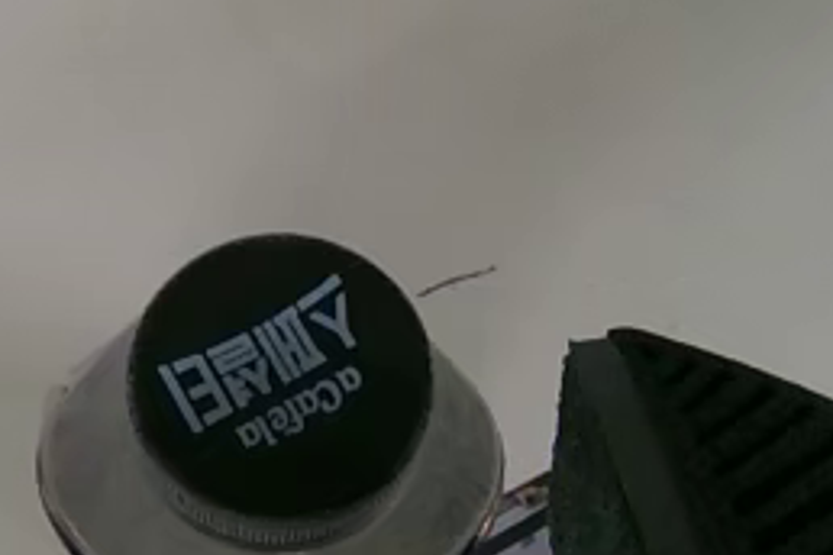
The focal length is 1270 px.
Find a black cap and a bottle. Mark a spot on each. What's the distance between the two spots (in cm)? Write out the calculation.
Black cap: at (282, 350), depth: about 16.0 cm
Bottle: at (266, 469), depth: about 15.5 cm
Offset in the image plane: about 1.4 cm
Depth offset = 16.0 - 15.5 = 0.5 cm
Total distance = sqrt(offset in the image plane^2 + depth offset^2) = sqrt(1.4^2 + 0.5^2) = 1.5 cm
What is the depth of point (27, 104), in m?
0.357
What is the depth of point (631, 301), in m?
0.341
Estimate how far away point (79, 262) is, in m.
0.340
